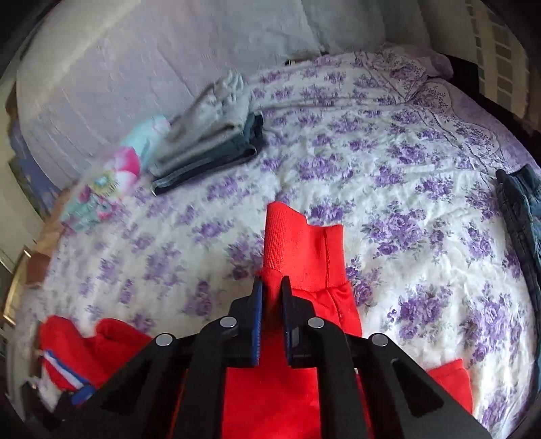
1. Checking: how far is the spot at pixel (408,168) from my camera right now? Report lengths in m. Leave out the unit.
0.248
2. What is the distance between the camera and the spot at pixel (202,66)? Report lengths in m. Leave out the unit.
0.499
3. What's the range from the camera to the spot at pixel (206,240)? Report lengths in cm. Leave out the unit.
26.7
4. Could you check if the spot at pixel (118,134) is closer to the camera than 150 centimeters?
Yes
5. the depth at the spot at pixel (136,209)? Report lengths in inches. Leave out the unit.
16.3
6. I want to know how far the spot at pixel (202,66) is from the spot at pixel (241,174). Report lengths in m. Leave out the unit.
0.499
